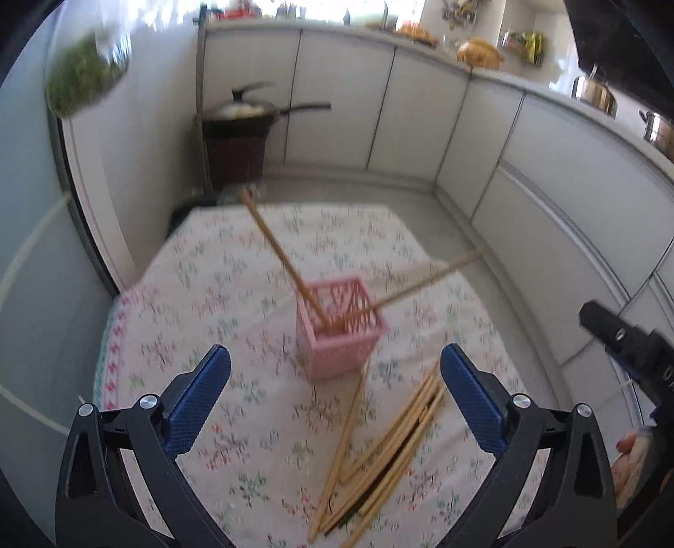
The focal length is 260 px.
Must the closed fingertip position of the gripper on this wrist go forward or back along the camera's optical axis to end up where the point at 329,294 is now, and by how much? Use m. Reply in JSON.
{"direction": "forward", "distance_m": 0.151}

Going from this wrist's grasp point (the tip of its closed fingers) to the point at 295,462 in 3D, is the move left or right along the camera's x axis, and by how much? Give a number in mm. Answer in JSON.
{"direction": "left", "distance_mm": 44}

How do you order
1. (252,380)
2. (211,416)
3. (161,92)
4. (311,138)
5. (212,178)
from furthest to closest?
(311,138), (212,178), (161,92), (252,380), (211,416)

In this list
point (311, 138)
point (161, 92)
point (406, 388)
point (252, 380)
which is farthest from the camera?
point (311, 138)

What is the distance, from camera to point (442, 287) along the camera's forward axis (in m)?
0.446

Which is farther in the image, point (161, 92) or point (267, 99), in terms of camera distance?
point (267, 99)

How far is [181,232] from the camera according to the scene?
439 mm

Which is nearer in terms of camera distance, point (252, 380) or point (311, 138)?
point (252, 380)

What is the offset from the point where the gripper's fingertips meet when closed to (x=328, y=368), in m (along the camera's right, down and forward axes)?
(-0.009, 0.064, 0.134)

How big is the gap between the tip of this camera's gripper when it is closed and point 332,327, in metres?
0.138

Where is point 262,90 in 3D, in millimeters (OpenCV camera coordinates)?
(-316, -777, 854)

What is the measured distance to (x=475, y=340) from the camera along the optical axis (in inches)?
14.47

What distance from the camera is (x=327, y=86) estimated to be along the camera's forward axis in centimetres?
88.7

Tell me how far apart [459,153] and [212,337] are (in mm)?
1269

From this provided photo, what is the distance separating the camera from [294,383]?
285 mm

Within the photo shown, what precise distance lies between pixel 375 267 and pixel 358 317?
7.22 inches

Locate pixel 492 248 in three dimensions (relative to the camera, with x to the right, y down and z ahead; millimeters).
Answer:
(626, -111, 912)

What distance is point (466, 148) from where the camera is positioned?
1004mm

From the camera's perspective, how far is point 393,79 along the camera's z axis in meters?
0.881

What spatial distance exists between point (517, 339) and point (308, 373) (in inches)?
31.52

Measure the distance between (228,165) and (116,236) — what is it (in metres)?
0.613

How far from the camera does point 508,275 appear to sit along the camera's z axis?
0.827m

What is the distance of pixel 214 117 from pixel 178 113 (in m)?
0.170

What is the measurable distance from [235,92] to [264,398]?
3.135 ft

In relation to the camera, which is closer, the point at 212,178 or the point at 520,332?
the point at 520,332

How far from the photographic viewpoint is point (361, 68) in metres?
0.836

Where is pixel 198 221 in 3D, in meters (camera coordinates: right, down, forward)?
(-0.277, -0.107, 0.458)
